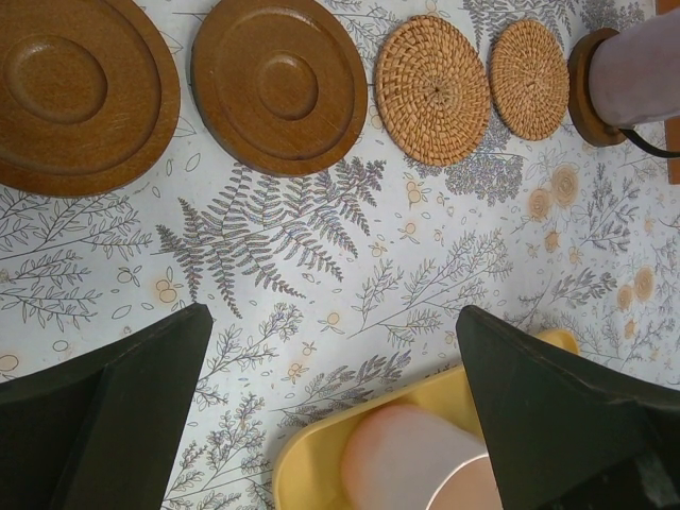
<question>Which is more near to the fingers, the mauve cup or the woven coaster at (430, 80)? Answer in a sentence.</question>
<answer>Of the woven coaster at (430, 80) and the mauve cup, the fingertips are closer to the mauve cup.</answer>
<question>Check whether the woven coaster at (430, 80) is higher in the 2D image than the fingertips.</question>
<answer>Yes.</answer>
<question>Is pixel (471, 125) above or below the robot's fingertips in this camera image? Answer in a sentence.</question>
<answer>In the camera image, pixel (471, 125) is above the robot's fingertips.</answer>
